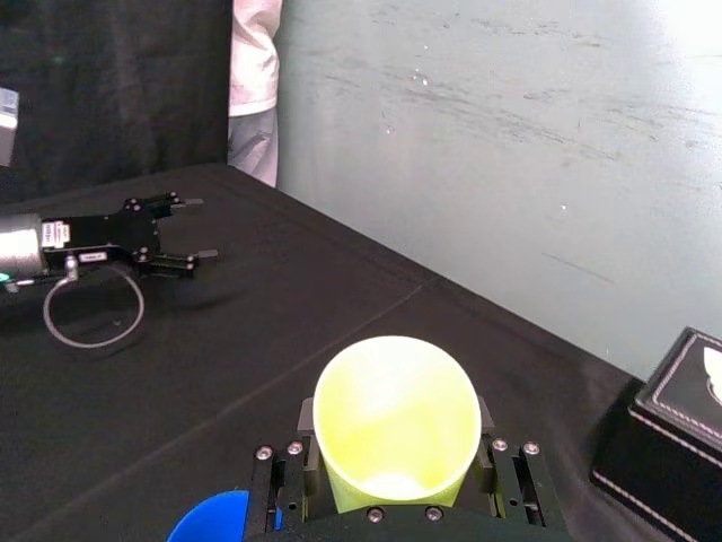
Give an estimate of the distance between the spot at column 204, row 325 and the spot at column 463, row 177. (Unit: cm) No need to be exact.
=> I'd say 55 cm.
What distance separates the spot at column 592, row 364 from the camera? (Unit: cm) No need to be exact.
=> Somewhere near 47 cm.
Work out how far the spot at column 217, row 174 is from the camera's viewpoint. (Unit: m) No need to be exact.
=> The spot at column 217, row 174 sits about 0.86 m away.
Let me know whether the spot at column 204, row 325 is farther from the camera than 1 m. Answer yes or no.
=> no
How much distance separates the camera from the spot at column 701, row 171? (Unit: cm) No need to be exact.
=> 56 cm, roughly.
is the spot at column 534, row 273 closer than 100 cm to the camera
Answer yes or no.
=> yes
